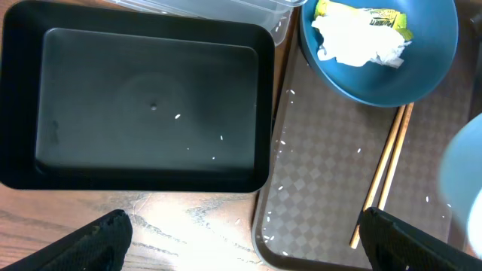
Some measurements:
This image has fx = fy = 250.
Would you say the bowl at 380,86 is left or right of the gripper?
right
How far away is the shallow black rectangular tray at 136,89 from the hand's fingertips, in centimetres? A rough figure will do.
25 centimetres
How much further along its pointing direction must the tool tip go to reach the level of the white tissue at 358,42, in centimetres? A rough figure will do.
24 centimetres
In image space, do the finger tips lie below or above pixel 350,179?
below
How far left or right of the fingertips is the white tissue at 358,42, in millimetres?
right by 140 millimetres
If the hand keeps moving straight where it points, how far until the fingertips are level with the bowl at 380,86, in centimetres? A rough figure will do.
25 centimetres
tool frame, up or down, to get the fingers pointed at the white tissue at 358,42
up
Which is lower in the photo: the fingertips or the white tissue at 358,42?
the fingertips
